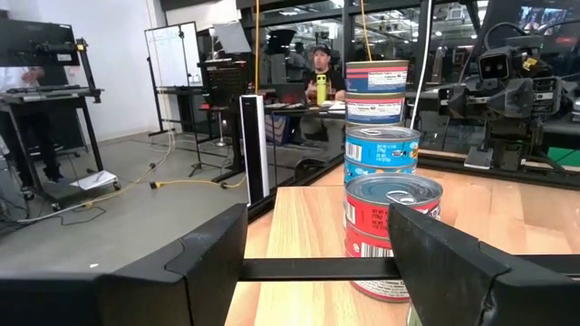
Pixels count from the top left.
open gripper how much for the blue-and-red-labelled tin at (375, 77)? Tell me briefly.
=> Edge to edge, the blue-and-red-labelled tin at (375, 77) spans 39 mm.
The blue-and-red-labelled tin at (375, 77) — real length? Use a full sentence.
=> Lengthwise, the blue-and-red-labelled tin at (375, 77) comes in at around 79 mm.
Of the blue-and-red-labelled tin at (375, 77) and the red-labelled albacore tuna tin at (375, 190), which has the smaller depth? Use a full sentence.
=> The nearer to the camera, of the blue-and-red-labelled tin at (375, 77) and the red-labelled albacore tuna tin at (375, 190), is the red-labelled albacore tuna tin.
